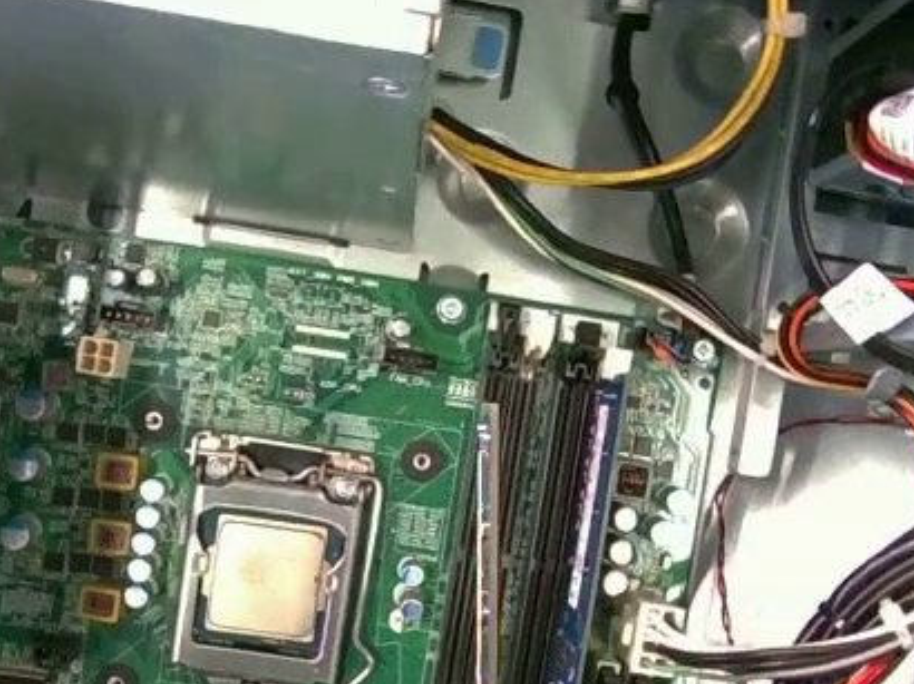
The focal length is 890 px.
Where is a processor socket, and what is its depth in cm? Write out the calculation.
Pixel: (284, 511)
Edge pixels: (258, 683), (289, 444)
Size in pixels = √((289 - 258)² + (683 - 444)²) = 241 px
Actual size ≈ 6.7 cm
Distance = focal length × actual size / size in pixels = 890 × 6.7 / 241 = 24.7 cm
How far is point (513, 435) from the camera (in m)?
0.245
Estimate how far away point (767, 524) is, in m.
0.270
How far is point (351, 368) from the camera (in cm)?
24.8
